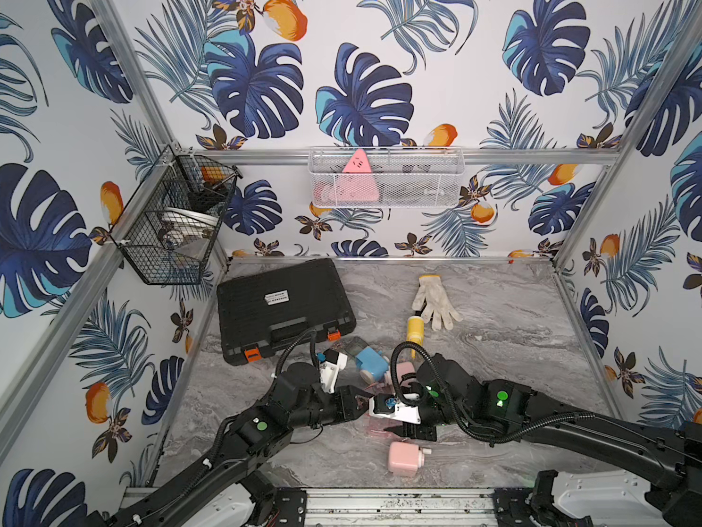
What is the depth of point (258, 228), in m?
1.191
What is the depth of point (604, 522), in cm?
74.3
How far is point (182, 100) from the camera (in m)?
0.857
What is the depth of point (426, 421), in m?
0.619
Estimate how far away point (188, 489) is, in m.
0.474
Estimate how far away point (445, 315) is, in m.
1.081
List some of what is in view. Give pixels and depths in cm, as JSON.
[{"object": "black plastic tool case", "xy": [262, 311], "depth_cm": 101.5}, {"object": "black wire basket", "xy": [171, 234], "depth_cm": 84.5}, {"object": "aluminium base rail", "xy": [449, 512], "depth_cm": 77.3}, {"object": "pink triangular object", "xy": [356, 182], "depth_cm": 92.3}, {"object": "white knit work glove", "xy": [438, 307], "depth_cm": 108.2}]
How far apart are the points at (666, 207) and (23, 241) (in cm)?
125.5
